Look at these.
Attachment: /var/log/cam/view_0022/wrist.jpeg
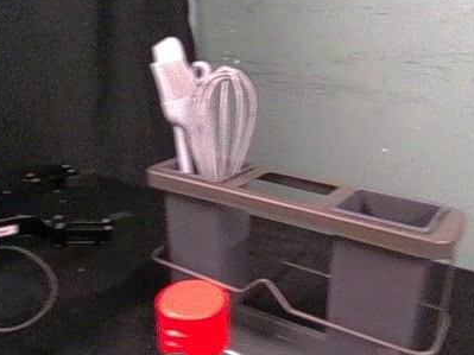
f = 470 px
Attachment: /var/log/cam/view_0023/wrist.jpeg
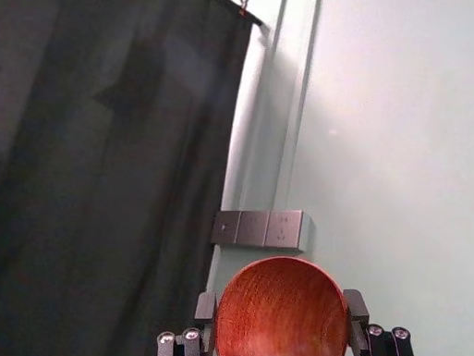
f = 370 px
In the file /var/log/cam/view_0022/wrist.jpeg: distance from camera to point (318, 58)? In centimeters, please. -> It's roughly 87.8 centimeters from the lens.
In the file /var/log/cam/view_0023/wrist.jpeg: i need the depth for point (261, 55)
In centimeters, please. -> Roughly 115.7 centimeters.
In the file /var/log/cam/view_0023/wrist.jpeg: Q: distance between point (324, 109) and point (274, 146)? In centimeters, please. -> Approximately 16.3 centimeters.
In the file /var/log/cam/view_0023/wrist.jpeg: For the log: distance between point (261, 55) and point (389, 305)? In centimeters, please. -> Around 82.4 centimeters, point to point.
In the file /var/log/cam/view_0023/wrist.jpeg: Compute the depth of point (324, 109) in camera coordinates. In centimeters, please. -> 92.5 centimeters from the camera.
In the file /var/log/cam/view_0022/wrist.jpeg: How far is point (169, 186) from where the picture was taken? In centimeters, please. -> About 37.1 centimeters.
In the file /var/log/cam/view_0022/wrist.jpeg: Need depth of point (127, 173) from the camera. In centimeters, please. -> Depth: 104.1 centimeters.
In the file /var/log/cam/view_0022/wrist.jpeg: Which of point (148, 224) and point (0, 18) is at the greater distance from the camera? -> Point (0, 18) is the farther one.
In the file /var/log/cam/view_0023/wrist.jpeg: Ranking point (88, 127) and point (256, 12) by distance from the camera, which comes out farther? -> The farther one is point (256, 12).
